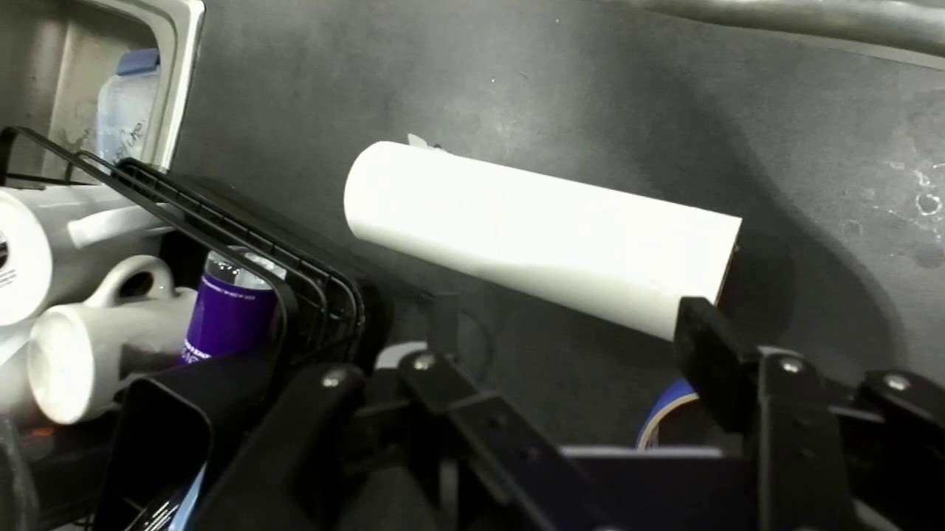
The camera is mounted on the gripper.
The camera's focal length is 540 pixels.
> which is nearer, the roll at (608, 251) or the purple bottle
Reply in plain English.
Comparing how far the roll at (608, 251) and the purple bottle are from the camera, the nearer is the roll.
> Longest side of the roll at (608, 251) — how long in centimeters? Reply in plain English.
The physical length of the roll at (608, 251) comes to roughly 20.4 centimeters.
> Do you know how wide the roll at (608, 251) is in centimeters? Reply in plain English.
The true width of the roll at (608, 251) is 6.1 centimeters.
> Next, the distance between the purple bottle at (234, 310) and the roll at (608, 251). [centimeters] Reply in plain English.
Taking depth into account, the purple bottle at (234, 310) and the roll at (608, 251) are 22.6 centimeters apart.
